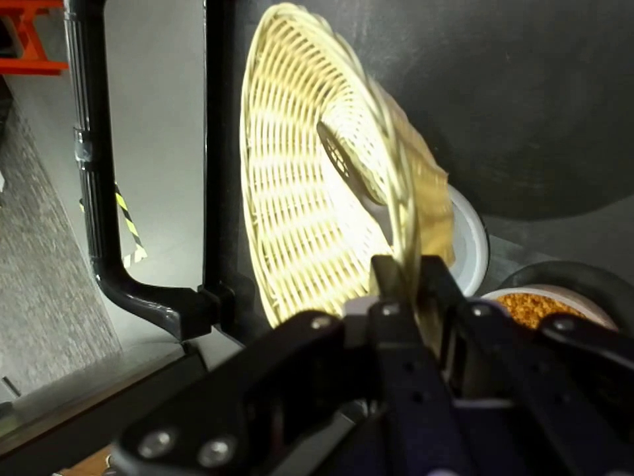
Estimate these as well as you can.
The spot at (x=474, y=314) appears at a camera distance of 12.5 cm.
Between the spot at (x=554, y=402) and the spot at (x=492, y=276), the one closer to the camera is the spot at (x=554, y=402).
In this image, the depth of the spot at (x=53, y=327) is roughly 364.1 cm.
In the comparison between the spot at (x=174, y=361) and the spot at (x=158, y=311), the closer to the camera is the spot at (x=158, y=311).
